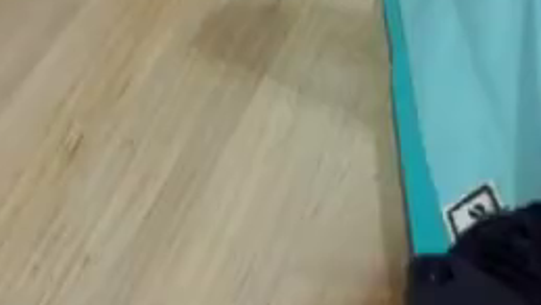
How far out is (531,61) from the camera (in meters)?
0.182

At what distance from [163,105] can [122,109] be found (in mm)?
16

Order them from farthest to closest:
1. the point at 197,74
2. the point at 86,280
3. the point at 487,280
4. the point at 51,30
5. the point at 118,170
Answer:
the point at 51,30 → the point at 197,74 → the point at 118,170 → the point at 86,280 → the point at 487,280

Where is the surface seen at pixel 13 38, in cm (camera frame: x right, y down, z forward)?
(-10.7, -4.8, 34.5)

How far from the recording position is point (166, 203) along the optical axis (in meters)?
0.290

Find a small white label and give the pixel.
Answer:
[473,220]

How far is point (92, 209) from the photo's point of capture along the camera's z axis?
0.293m

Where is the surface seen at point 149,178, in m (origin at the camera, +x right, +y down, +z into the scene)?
(-0.044, 0.010, 0.297)

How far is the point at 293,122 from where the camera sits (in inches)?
11.90

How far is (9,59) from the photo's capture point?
340mm

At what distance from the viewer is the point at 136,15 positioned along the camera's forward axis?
0.344 m

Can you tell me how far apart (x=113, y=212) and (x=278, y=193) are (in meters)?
0.060

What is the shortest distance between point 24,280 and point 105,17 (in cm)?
12.2

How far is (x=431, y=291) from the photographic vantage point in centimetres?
15.2

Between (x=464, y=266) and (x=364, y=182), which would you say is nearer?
(x=464, y=266)

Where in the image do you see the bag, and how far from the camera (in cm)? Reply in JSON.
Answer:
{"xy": [506, 34], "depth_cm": 19.1}

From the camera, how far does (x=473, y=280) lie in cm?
15.3

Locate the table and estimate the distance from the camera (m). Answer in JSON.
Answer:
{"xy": [109, 203], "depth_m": 0.294}

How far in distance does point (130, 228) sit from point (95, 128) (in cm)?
4.9

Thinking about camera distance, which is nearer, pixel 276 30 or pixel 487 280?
pixel 487 280
